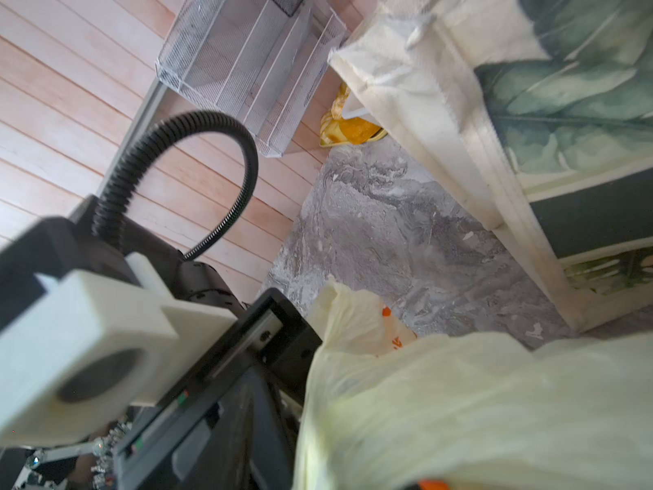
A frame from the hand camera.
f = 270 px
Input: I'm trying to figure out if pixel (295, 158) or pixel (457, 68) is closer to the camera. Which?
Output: pixel (457, 68)
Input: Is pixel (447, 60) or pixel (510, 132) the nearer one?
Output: pixel (447, 60)
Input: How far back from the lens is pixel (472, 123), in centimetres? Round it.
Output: 14 cm
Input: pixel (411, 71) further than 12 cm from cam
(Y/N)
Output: Y
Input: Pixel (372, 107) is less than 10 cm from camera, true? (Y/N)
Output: N
